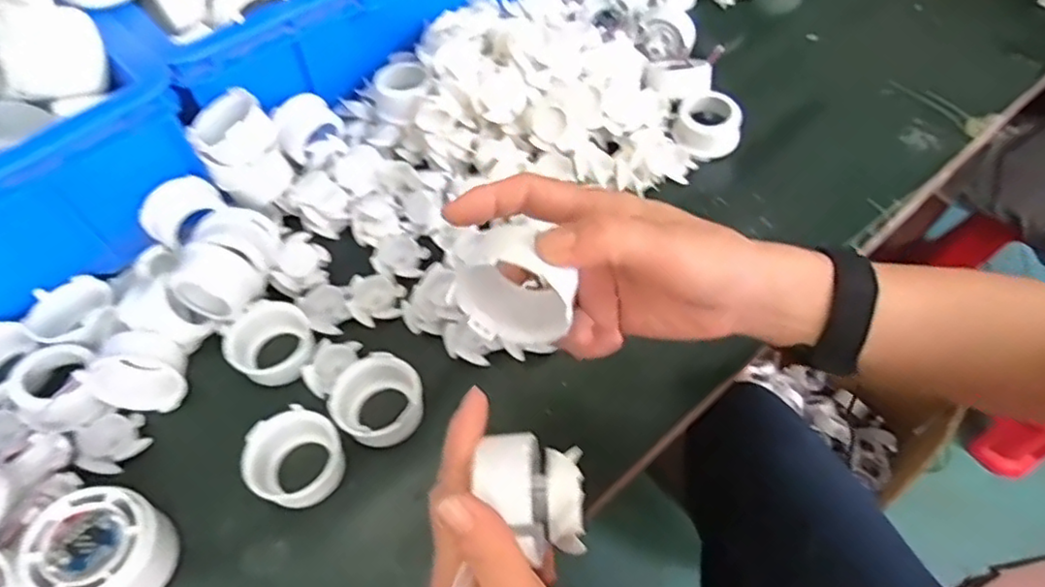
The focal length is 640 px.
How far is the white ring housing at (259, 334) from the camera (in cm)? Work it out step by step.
Opposite edges: (221, 342), (315, 342)
True span ~ 6.3 cm
Apparent span = 315 - 221 = 94 px
Distance = focal length * true span / apparent span = 640 * 6.3 / 94 = 42.9 cm
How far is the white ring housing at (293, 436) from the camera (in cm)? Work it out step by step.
Opposite edges: (241, 456), (345, 457)
True span ~ 6.4 cm
Apparent span = sqrt((345 - 241)**2 + (457 - 456)**2) = 104 px
Distance = focal length * true span / apparent span = 640 * 6.4 / 104 = 39.4 cm
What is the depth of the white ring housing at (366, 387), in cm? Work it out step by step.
Opposite edges: (326, 399), (423, 399)
True span ~ 6.1 cm
Apparent span = 423 - 326 = 97 px
Distance = focal length * true span / apparent span = 640 * 6.1 / 97 = 40.2 cm
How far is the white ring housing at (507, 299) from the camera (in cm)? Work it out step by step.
Opposite edges: (451, 287), (578, 287)
True span ~ 5.5 cm
Apparent span = 578 - 451 = 127 px
Distance = focal length * true span / apparent span = 640 * 5.5 / 127 = 27.7 cm
